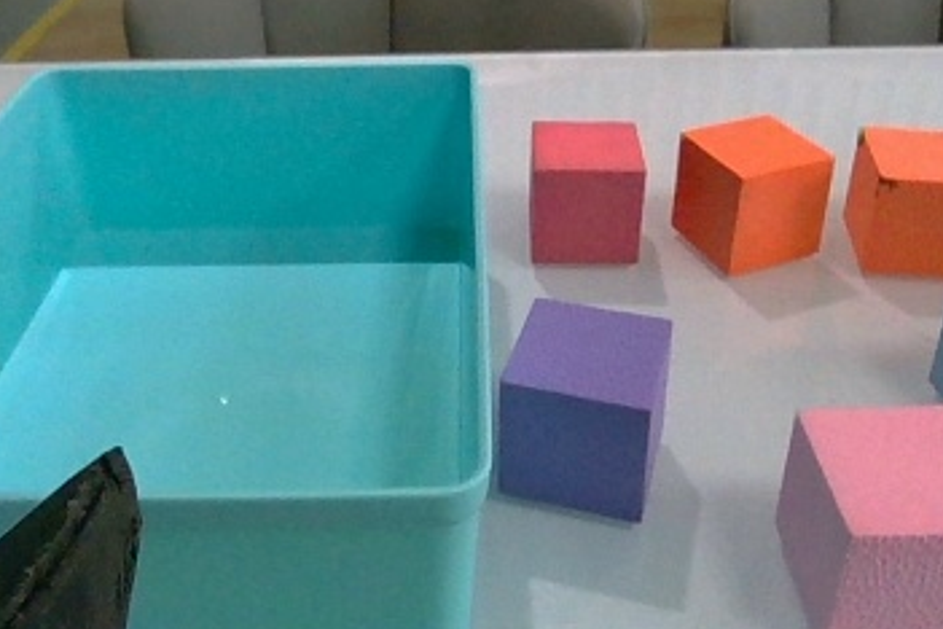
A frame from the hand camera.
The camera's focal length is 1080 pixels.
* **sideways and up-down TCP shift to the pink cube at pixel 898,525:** right: 13 cm; down: 19 cm
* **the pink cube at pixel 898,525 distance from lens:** 34 cm
